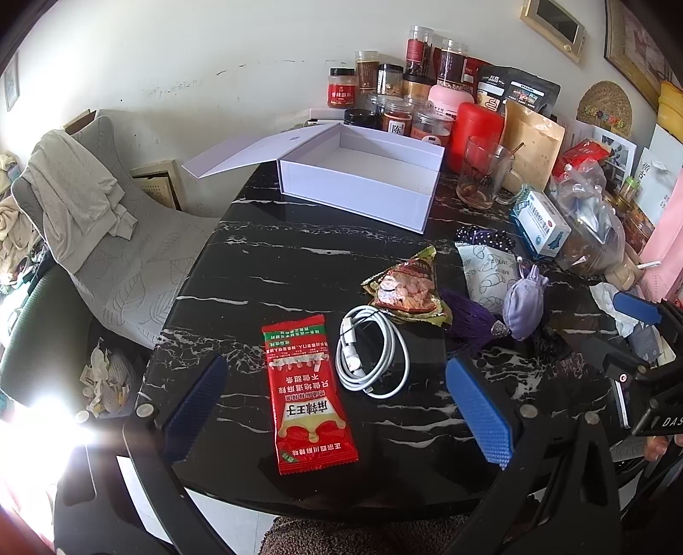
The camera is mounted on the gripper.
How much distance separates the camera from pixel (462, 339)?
It's about 9.4 inches away.
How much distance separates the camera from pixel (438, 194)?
It's about 16.8 inches away.
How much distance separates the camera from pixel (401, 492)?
It's about 5.9 inches away.
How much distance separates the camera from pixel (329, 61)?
It's about 20.2 inches away.
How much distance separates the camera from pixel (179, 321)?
It's about 9.6 inches away.
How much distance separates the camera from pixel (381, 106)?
It's about 19.6 inches away.
